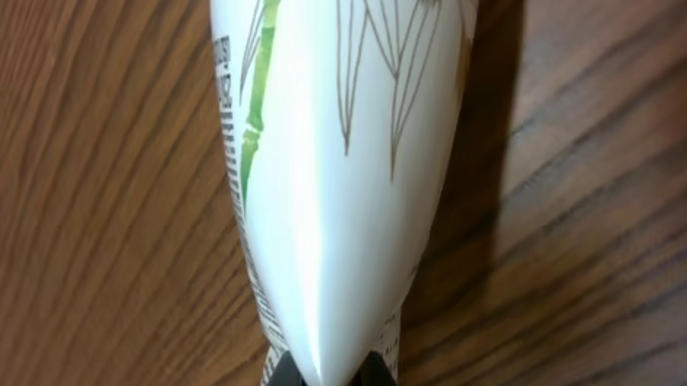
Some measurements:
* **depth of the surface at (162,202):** 0.158 metres
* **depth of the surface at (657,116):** 0.094 metres
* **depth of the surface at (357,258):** 0.072 metres
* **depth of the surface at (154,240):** 0.164 metres
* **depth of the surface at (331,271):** 0.072 metres
